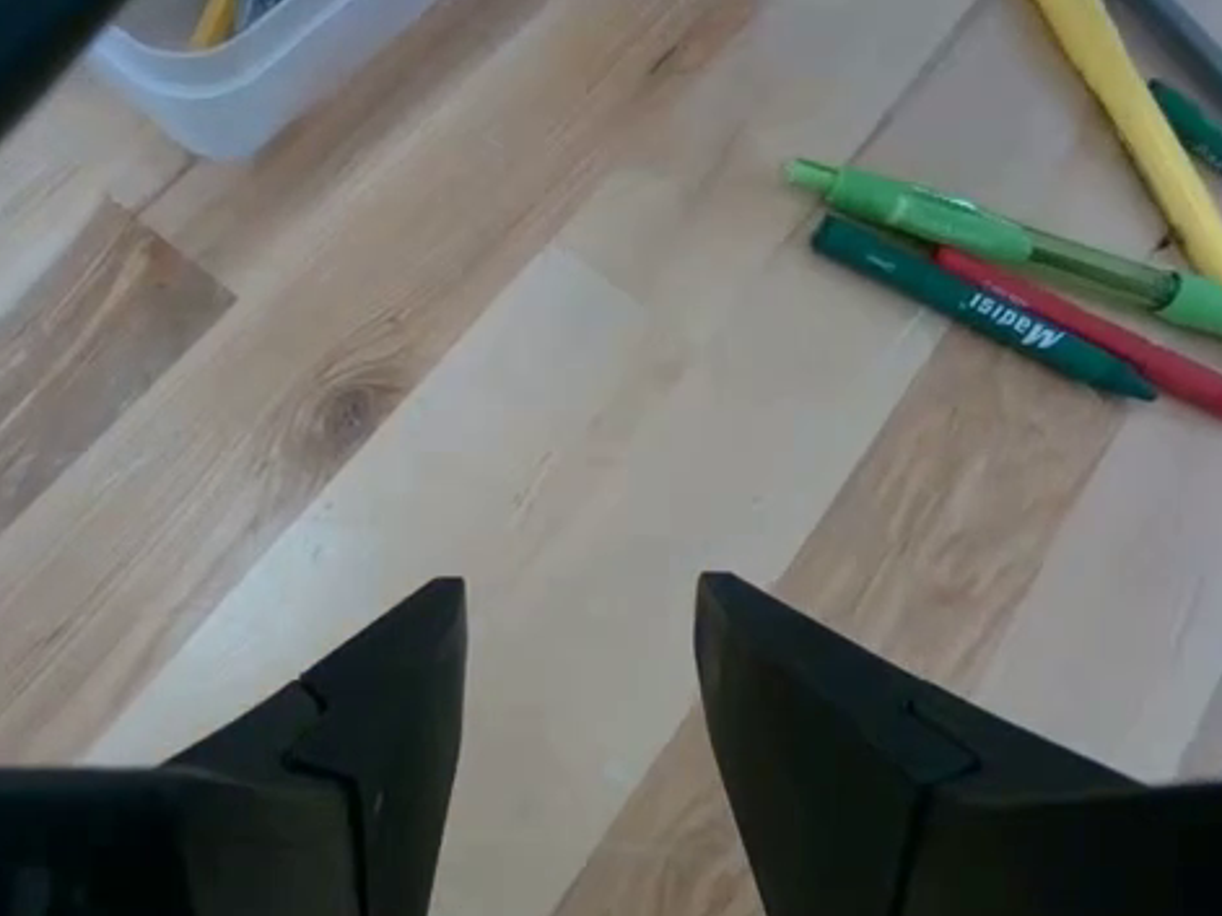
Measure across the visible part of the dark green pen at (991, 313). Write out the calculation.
Physical size ≈ 9.0 cm
Edges: (818, 226), (1154, 396)
Apparent size = √((1154 − 818)² + (396 − 226)²) = 377 px
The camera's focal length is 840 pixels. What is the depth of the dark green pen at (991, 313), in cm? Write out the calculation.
Depth = focal length × physical size ÷ apparent size = 840 × 9.0 ÷ 377 = 20.1 cm
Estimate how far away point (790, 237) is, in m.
0.21
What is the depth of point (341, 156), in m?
0.20
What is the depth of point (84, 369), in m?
0.18
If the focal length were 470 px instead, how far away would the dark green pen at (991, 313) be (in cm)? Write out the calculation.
Depth = focal length × physical size ÷ apparent size = 470 × 9.0 ÷ 377 = 11.2 cm
